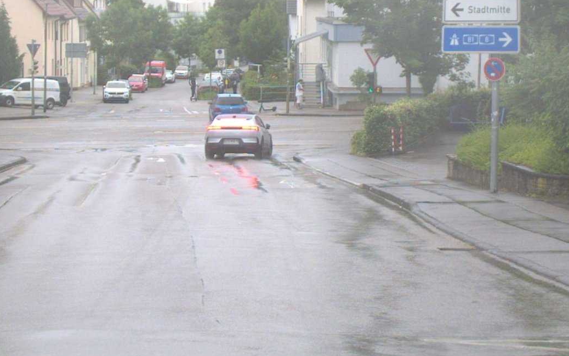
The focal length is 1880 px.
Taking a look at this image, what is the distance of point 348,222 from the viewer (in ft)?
114

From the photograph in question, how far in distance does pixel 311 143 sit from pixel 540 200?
4966mm

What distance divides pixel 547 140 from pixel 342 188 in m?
5.01

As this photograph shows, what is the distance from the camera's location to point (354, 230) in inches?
1364

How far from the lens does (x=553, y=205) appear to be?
30.2m

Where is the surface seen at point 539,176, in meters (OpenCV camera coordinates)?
(4.53, -0.03, 33.68)

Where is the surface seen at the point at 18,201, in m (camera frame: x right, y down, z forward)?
(-4.87, 0.42, 34.23)

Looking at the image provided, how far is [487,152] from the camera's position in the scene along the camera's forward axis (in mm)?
38453

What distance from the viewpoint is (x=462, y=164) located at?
139 ft

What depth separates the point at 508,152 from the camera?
37758mm

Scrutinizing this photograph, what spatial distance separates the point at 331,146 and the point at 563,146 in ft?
13.8

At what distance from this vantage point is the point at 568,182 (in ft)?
104

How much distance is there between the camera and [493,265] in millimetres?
20824

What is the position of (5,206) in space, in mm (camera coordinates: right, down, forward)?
(-4812, 489, 32259)

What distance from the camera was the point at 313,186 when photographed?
1373 inches
